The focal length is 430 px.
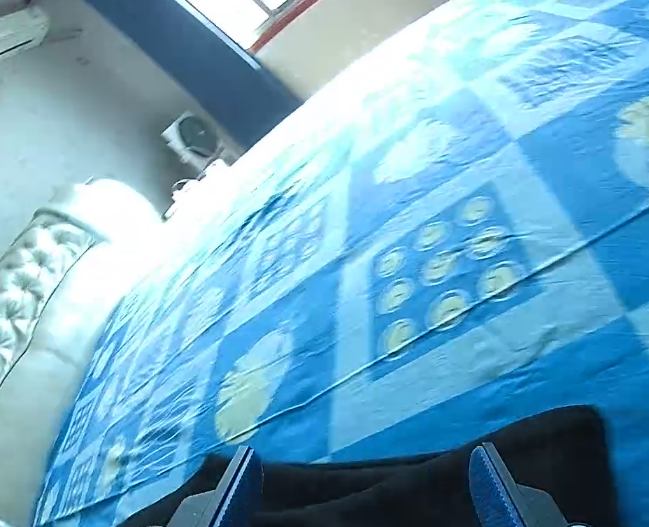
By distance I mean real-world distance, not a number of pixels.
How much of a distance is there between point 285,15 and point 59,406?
2739 mm

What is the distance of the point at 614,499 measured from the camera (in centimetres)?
12.2

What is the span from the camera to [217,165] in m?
2.346

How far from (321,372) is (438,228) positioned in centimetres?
16.7

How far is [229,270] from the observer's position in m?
0.758

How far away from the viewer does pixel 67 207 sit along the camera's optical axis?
5.451ft

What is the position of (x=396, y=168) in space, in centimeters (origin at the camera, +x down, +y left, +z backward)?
(-12.4, -8.9, -54.0)

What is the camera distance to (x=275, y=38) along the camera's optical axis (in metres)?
2.767

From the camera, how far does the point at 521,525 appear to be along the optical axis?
68 millimetres

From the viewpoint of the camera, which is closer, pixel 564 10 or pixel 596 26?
pixel 596 26

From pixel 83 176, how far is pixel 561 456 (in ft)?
8.391

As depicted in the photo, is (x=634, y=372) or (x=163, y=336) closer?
(x=634, y=372)

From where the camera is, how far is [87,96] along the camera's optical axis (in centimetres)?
246.9

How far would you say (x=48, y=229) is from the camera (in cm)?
156.0

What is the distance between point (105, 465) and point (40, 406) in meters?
0.673

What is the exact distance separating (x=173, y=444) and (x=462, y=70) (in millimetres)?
709

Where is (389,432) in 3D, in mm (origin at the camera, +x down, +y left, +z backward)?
(111, -42, -264)

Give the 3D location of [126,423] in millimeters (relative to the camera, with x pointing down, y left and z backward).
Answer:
(276, 374, -690)

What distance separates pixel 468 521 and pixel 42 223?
194.3cm

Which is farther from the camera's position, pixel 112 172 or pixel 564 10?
pixel 112 172

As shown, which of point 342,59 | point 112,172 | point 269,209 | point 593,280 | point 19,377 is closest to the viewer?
point 593,280

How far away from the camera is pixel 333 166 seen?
0.734 meters

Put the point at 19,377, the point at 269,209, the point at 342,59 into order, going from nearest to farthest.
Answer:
the point at 269,209, the point at 19,377, the point at 342,59
